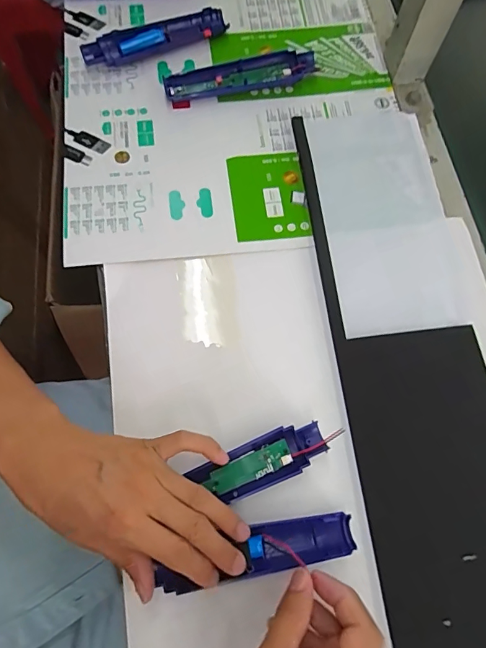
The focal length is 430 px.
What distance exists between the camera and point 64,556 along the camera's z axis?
0.398 m

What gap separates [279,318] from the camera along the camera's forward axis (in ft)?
1.335

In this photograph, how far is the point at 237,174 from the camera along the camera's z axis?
1.486 feet

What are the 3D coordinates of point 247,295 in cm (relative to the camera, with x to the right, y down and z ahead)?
(0.4, -2.7, 41.0)

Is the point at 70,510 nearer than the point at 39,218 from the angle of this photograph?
Yes

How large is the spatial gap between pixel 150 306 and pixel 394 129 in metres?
0.331

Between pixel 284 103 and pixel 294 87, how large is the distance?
2.2 cm

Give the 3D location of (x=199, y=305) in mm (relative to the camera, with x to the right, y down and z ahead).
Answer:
(-41, -18, 403)

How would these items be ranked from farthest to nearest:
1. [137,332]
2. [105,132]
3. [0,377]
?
[105,132]
[137,332]
[0,377]

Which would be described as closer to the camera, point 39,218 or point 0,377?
point 0,377

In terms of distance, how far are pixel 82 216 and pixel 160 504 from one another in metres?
0.282

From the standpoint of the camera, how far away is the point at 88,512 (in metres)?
0.274

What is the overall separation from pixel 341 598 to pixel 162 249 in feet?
1.048

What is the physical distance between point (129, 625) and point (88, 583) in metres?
0.102

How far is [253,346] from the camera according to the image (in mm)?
396

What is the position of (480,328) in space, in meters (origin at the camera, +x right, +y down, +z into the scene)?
(0.224, 0.004, 0.405)

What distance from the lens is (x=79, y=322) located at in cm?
70.3

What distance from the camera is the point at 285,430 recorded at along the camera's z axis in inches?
14.06

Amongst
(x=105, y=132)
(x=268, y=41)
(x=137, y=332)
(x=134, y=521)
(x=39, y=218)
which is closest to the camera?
(x=134, y=521)

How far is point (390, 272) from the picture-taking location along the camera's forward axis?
42.3 cm

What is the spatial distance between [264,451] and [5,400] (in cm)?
20.0

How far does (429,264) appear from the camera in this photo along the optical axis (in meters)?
0.423

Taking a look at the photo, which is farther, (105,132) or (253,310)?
(105,132)
